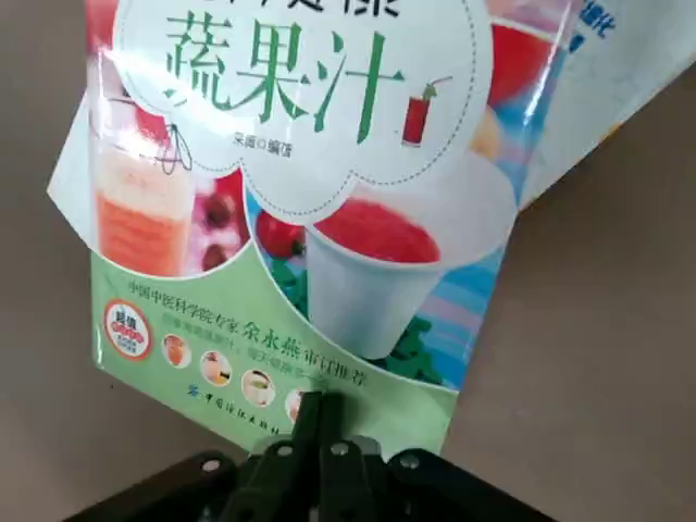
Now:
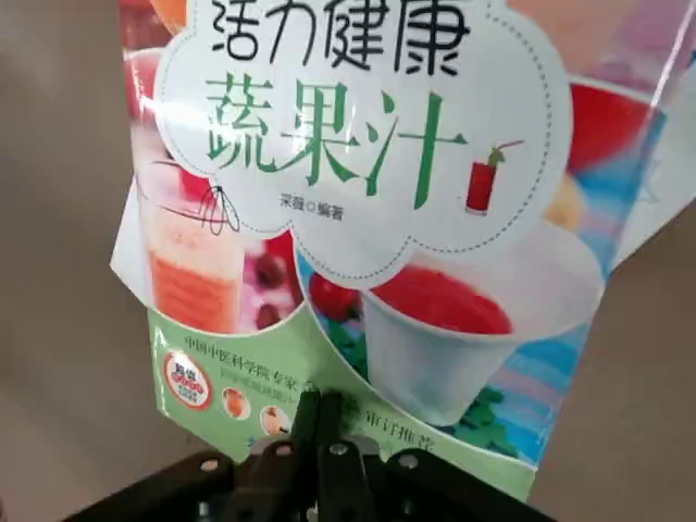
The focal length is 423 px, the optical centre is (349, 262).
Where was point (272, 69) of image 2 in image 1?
[232, 8]
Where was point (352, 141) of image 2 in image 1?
[304, 80]
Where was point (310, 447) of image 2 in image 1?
on the gripper
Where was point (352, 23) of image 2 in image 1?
out of view
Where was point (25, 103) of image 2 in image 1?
out of view
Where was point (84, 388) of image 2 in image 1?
[12, 328]
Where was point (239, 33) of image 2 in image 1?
out of view
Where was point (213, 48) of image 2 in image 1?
out of view
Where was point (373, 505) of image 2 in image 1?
on the gripper
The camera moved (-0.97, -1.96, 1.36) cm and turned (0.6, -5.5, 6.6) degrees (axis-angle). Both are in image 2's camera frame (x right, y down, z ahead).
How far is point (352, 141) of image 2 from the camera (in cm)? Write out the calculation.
In image 1: (304, 80)
Lens distortion: small
Corrected for the turn = (304, 80) rotated by (-0.6, 5.5, -6.6) degrees = (325, 91)
Shift in y = 91 - 141 = -50 px
Pixels from centre = 91 - 262 = -171 px
Depth = (focal length × move down - pixels from centre × move ahead) / shift = (423 × (-1.96) - (-171) × 1.36) / (-50) = (-829.08 - (-232.56)) / (-50) = -596.52 / (-50) = 11.9 cm
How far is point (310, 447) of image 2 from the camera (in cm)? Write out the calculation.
In image 1: it moves with the camera, so can't triangulate
Depth ≈ 11.5 cm
